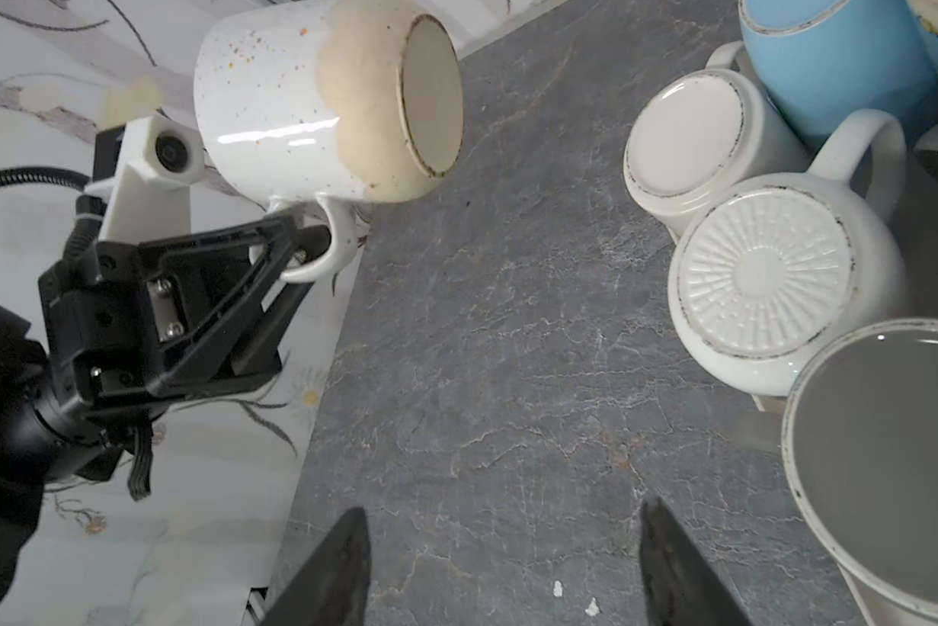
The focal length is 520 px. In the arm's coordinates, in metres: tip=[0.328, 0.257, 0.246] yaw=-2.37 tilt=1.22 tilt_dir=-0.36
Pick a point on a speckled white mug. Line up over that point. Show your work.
Speckled white mug: at (300, 96)
Where the gripper would land: (900, 572)
Offset right in the picture ≈ -0.083 m
Offset up in the picture ≈ 0.149 m
Picture right, in the arm's axes = (cos(yaw), sin(yaw)) = (cos(-2.37), sin(-2.37)) = (-0.717, -0.697)
Picture up, in the arm's axes = (-sin(yaw), cos(yaw)) = (0.697, -0.717)
Move = offset right · picture right + offset up · picture up = -0.083 · (-0.717, -0.697) + 0.149 · (0.697, -0.717) = (0.163, -0.049) m
Goal = tip + move = (0.328, 0.257) + (0.163, -0.049) = (0.491, 0.208) m
Distance to move = √(0.163² + (-0.049)²) = 0.170 m
Lined up to begin with (within 0.02 m)? 0.170 ≥ 0.02, so no
